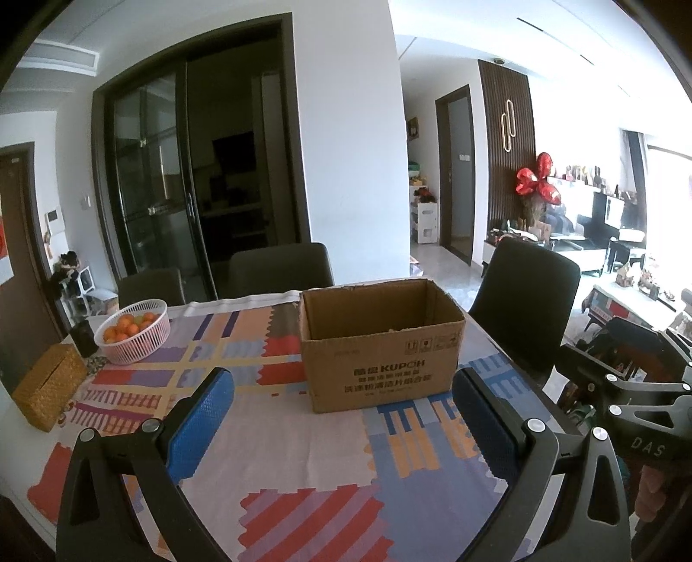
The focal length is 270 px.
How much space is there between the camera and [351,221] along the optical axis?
1.506 m

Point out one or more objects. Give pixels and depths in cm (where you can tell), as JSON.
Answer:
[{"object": "woven golden tissue box", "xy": [48, 390]}, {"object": "open brown cardboard box", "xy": [381, 346], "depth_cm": 33.9}]

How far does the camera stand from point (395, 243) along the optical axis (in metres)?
1.593

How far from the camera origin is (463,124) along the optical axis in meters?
2.584

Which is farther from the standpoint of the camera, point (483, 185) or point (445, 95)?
point (445, 95)

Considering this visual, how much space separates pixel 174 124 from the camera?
3.940ft

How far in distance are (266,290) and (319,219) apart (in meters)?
0.719

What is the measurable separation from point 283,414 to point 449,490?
28.2 cm

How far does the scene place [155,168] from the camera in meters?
1.315

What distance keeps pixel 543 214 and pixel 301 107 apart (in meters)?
2.594

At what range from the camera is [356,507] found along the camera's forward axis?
248mm

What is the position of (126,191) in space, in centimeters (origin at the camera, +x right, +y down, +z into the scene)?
(-156.0, -73.8, 134.0)

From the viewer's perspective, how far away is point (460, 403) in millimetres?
95

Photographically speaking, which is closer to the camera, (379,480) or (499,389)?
(379,480)

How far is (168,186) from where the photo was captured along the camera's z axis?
4.554 feet

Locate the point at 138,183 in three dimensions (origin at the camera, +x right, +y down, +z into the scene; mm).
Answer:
(-1429, -774, 1336)

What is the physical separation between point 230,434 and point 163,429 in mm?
366

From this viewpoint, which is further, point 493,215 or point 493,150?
point 493,215
